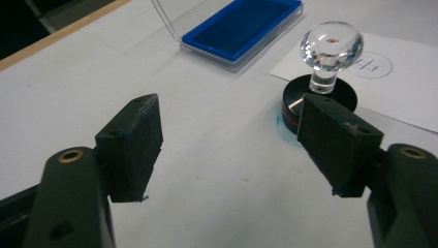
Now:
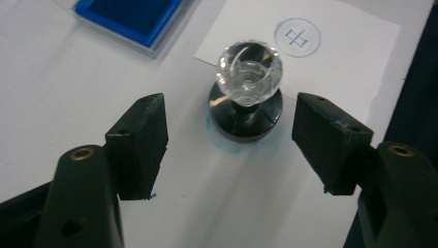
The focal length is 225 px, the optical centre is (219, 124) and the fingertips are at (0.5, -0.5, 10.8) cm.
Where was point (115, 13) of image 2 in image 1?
[210, 41]
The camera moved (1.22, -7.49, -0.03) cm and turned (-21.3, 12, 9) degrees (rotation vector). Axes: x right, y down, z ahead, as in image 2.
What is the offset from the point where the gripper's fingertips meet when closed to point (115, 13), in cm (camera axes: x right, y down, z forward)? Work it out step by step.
In image 1: (210, 41)
Lens distortion: small
Corrected for the turn = (210, 41) rotated by (21.3, -12, -9) degrees = (127, -74)
Disparity in y = -74 − 13 = -87 px
Pixels from centre = -74 − 124 = -198 px
Depth = (focal length × move down − pixels from centre × move ahead) / disparity = (225 × (-7.49) − (-198) × (-0.03)) / (-87) = (-1685.25 − 5.94) / (-87) = -1691.19 / (-87) = 19.4 cm
Right of the camera = (x − centre x) × depth / focal length = (115 − 219) × 19.4 / 225 = -9.0 cm
Down from the camera = (y − centre y) × depth / focal length = (13 − 124) × 19.4 / 225 = -9.6 cm
From the fingertips = (right, down, depth) − fingertips = (-9.0, -9.6, 19.4) − (0.5, -0.5, 10.8) = (-9.5, -9.1, 8.6) cm
Between the fingers? no
